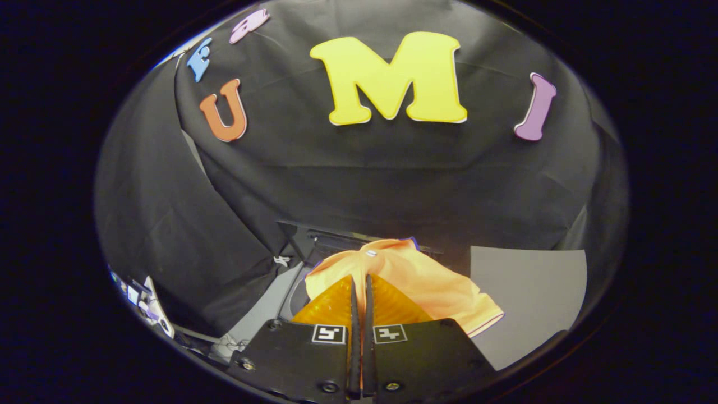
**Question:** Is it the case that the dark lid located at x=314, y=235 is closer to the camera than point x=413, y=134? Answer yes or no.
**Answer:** Yes.

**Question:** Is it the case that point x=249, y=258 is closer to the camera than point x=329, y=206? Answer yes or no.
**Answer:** No.

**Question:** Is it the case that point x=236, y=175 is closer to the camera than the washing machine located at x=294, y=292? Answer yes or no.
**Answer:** No.

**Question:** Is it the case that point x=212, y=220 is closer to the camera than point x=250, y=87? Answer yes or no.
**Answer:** No.

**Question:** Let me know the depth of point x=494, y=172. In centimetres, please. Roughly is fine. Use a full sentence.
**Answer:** Measured from the camera, point x=494, y=172 is 46 centimeters away.

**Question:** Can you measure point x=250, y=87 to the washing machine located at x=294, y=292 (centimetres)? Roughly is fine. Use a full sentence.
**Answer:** distance from point x=250, y=87 to the washing machine located at x=294, y=292 is roughly 77 centimeters

